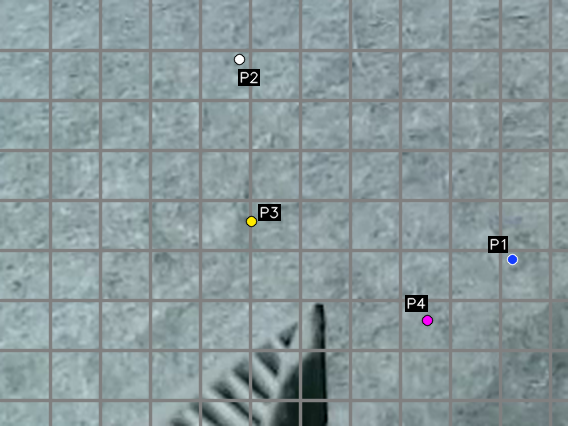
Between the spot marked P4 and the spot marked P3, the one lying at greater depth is the spot marked P3.
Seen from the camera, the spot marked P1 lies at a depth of 0.27 meters.
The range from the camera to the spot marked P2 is 0.36 meters.
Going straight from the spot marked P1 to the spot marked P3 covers 0.09 meters.
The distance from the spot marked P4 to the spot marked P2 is 0.15 meters.
